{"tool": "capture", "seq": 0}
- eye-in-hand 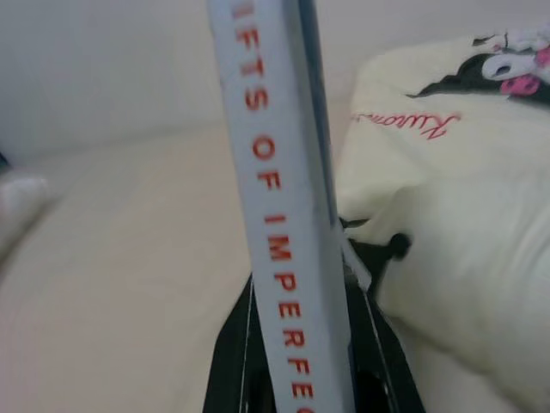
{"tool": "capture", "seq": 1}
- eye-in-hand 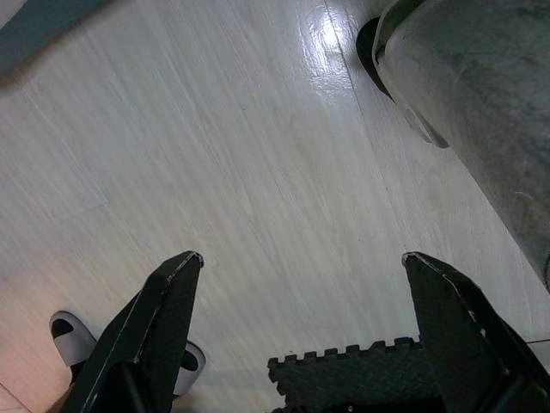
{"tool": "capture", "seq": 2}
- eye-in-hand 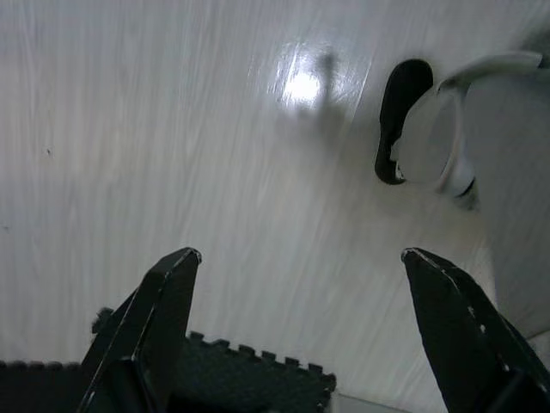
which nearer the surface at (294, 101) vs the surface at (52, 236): The surface at (294, 101)
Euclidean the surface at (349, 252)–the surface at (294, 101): 27.5 cm
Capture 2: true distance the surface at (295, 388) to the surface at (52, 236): 54.9 cm
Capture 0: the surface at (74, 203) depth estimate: 79.5 cm
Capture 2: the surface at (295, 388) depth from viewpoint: 69.8 cm
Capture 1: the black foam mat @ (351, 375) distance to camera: 77.2 cm
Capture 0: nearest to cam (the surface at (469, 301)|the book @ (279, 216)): The book @ (279, 216)
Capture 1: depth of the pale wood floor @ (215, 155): 61.1 cm
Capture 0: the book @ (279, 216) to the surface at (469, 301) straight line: 18.2 cm
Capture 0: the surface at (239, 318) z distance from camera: 7.5 cm
